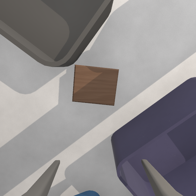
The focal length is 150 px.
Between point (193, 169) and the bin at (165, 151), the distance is four centimetres.
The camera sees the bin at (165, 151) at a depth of twenty-two centimetres.
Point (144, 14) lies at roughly eighteen centimetres from the camera.
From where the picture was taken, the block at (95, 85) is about eighteen centimetres away.
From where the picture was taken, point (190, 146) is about twenty-two centimetres away.
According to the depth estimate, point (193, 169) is twenty centimetres from the camera.
